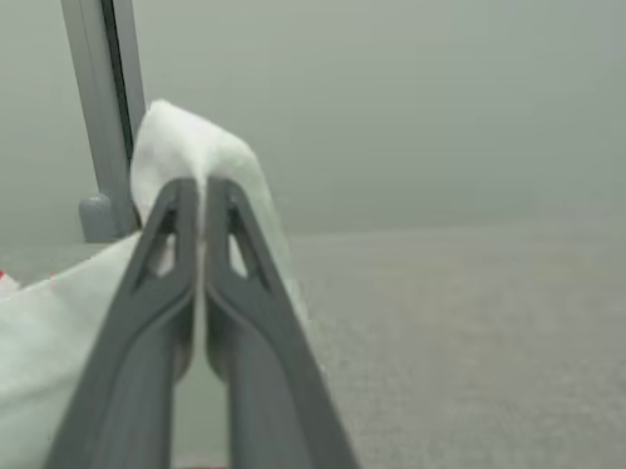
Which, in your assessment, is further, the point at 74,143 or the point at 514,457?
the point at 74,143

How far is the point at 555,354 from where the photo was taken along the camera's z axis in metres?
0.309

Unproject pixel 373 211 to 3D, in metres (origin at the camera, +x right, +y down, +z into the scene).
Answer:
(0.064, -0.027, 0.709)

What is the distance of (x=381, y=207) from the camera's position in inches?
27.81

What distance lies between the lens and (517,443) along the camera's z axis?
265 mm

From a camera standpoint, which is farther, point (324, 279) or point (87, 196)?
point (87, 196)

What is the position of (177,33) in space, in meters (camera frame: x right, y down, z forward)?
(-0.133, -0.198, 0.581)

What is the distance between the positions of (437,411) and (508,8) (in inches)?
17.78

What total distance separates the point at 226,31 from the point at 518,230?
1.101 feet

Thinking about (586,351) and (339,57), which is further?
(339,57)

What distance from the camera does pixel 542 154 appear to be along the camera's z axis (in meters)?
0.681

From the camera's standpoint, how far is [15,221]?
0.658m

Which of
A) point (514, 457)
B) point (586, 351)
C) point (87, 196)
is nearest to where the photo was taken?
point (514, 457)

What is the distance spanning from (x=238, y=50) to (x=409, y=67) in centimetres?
17.0

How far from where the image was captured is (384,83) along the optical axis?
24.77 inches

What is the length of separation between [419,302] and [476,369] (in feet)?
0.161

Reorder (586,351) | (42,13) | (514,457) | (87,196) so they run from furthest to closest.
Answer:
(87,196) > (42,13) > (586,351) > (514,457)

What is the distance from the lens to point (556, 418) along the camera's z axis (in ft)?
0.909

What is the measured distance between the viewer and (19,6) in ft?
1.769

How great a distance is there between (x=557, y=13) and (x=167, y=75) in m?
0.378

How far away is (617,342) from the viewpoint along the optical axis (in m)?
0.319

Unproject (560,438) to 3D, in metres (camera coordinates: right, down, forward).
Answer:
(0.095, 0.079, 0.269)

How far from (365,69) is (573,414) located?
0.419 metres
